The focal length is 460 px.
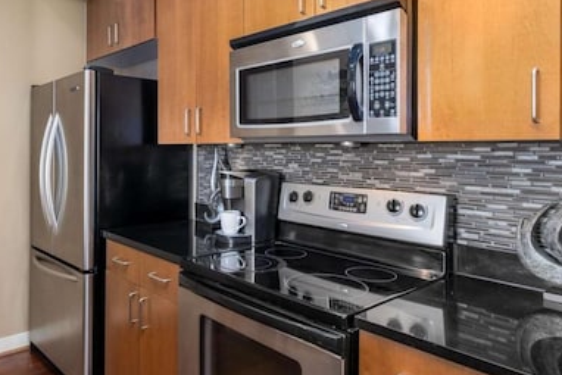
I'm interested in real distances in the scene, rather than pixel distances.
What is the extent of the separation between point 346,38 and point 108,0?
1897mm

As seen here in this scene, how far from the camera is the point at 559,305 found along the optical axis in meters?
1.35

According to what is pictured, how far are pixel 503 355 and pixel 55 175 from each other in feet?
7.31

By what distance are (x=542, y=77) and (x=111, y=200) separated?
1.88 metres

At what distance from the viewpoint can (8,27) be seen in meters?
2.64

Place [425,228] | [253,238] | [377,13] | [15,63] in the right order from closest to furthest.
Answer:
[377,13], [425,228], [253,238], [15,63]

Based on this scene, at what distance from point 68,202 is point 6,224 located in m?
0.75

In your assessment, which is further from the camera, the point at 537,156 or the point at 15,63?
the point at 15,63

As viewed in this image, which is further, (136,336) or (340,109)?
(136,336)

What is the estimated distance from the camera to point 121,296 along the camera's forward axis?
2128 mm

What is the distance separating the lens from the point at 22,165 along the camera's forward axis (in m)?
2.78

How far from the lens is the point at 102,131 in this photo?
222 centimetres

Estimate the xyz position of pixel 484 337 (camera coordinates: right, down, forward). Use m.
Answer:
(0.44, 0.33, 1.13)

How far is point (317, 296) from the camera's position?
4.47 ft

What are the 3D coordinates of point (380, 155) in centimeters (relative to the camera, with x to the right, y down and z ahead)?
(37, -13, 186)

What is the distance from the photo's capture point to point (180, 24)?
2.12 metres

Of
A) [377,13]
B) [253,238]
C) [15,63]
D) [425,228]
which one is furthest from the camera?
[15,63]

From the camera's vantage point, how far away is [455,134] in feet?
4.38

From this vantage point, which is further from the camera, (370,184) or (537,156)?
(370,184)

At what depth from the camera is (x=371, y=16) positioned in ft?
4.61

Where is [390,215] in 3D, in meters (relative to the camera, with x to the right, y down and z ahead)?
(0.38, 0.09, 1.75)

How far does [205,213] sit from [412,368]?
163cm

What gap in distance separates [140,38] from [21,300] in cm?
185
